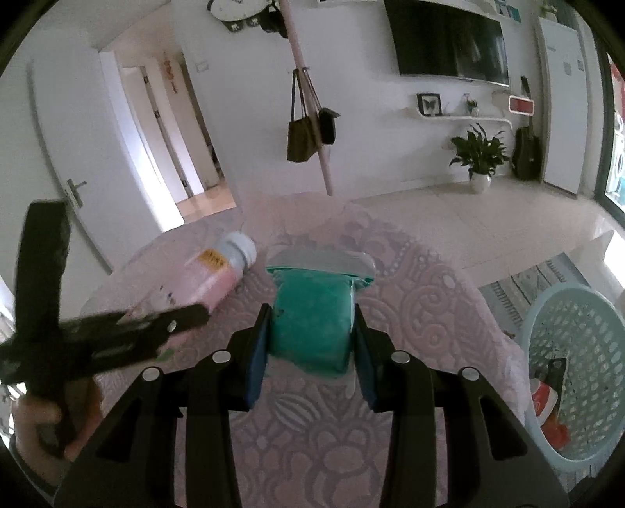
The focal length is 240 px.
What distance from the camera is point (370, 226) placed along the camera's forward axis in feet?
0.806

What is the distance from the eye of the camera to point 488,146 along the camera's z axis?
1.261 m

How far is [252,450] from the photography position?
4.33 inches

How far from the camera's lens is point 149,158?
70.46 inches

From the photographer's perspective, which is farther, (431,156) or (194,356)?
(431,156)

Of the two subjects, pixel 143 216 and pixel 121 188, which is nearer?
pixel 121 188

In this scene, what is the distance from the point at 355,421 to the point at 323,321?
73 millimetres

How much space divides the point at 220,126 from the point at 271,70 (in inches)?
20.46

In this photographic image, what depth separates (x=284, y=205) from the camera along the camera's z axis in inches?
12.86

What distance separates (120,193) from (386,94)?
6.543ft

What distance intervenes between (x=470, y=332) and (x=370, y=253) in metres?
0.114

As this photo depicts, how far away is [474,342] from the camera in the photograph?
0.421 ft

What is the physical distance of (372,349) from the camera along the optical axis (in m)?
0.082

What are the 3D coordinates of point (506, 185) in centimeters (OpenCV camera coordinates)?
(167.2, -59.2, 151.0)

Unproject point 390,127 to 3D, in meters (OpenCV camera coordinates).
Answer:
(0.536, -0.873, 1.439)

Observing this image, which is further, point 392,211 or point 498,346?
point 392,211

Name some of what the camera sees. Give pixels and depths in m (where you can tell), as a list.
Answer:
- bottle (218, 274)
- potted plant (480, 156): 1.323 m
- teal packet (313, 297): 0.112 m
- pale blue plastic basket (547, 301)

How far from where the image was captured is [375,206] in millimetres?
1647
